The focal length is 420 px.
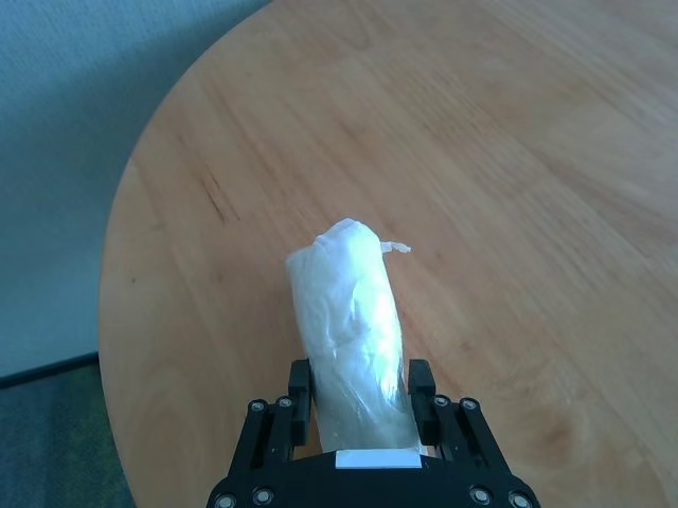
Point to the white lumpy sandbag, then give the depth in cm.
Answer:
(350, 319), 16.8 cm

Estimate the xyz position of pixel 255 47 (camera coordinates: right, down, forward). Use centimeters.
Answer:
(-6.3, -17.1, 33.3)

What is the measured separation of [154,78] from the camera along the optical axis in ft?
1.423

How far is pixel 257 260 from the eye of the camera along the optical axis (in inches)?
9.41

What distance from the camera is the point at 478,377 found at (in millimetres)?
203

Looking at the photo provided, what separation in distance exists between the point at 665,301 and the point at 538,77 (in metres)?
0.178

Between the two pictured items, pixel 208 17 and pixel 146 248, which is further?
pixel 208 17

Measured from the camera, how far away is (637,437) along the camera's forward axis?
186mm

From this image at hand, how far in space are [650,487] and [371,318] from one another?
0.467 feet

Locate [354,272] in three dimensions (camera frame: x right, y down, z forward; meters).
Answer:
(0.009, 0.006, 0.176)

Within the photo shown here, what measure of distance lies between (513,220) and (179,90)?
0.255 metres

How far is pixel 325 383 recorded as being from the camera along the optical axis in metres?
0.163

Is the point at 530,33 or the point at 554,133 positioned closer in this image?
the point at 554,133

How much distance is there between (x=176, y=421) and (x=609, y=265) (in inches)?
9.53

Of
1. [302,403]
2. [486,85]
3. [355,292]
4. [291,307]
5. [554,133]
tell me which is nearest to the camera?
[302,403]

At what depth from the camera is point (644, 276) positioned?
223 millimetres

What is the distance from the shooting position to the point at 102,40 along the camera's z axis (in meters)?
0.389

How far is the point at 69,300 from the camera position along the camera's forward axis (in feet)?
2.373
